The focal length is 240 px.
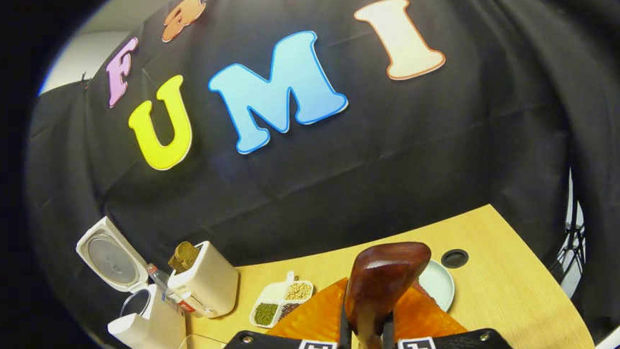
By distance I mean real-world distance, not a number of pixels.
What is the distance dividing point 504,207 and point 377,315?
68.4 cm

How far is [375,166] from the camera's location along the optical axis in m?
0.588

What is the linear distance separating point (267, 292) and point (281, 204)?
288 millimetres

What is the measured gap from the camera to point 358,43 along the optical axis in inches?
19.84

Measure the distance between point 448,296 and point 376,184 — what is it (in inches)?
15.30

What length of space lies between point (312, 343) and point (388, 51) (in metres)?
0.638

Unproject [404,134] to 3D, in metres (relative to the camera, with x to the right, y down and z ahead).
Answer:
(0.238, -0.121, 0.545)

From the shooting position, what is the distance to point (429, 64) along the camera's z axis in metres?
0.472

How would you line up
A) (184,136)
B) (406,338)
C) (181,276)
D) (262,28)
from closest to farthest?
(406,338), (181,276), (262,28), (184,136)

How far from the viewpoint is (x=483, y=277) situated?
0.871ft

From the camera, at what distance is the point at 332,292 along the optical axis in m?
0.116

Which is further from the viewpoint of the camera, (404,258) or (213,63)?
(213,63)

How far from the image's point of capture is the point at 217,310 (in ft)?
1.511

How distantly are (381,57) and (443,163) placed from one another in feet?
1.196

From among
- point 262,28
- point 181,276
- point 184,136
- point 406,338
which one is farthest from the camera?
point 184,136

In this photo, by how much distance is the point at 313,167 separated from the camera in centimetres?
62.2

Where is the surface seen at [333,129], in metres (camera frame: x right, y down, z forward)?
(0.058, -0.133, 0.583)

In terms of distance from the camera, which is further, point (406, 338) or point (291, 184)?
point (291, 184)

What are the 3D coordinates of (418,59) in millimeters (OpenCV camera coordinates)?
(259, -347, 475)

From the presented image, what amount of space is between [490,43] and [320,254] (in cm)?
82.1

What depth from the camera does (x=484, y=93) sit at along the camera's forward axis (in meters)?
0.443

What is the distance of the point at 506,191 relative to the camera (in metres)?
0.482
